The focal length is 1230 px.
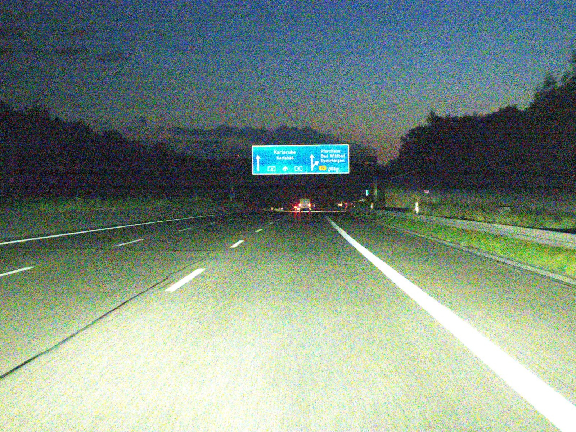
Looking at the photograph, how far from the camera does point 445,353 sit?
39.6ft

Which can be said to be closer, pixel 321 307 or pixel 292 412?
pixel 292 412

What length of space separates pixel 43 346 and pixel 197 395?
3234 millimetres

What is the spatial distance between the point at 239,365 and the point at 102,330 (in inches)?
123

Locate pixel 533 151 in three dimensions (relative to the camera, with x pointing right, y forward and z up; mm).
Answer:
(8992, 45062, 2340)

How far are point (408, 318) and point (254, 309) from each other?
2222mm

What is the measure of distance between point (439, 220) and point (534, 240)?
72.8 feet

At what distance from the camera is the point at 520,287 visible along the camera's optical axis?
21.3 m

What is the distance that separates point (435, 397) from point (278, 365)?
2014mm

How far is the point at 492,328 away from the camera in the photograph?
14432mm

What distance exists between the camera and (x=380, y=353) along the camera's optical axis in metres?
12.0

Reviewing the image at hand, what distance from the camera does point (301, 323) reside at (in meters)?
14.7

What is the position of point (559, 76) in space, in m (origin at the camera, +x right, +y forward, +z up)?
(9.60, 43.53, 4.89)

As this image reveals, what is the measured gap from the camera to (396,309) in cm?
1683

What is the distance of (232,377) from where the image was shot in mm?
10442

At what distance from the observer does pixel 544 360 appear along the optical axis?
11736 millimetres

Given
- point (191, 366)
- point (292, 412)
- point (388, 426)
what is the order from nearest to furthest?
point (388, 426), point (292, 412), point (191, 366)

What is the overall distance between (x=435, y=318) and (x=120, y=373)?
6.07m

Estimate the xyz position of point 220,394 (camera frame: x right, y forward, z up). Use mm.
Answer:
(-521, 9506, -1361)

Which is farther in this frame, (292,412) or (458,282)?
(458,282)

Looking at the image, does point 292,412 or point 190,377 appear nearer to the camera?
point 292,412

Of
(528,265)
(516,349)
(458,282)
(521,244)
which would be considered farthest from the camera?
(521,244)

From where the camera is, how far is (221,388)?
9772 millimetres
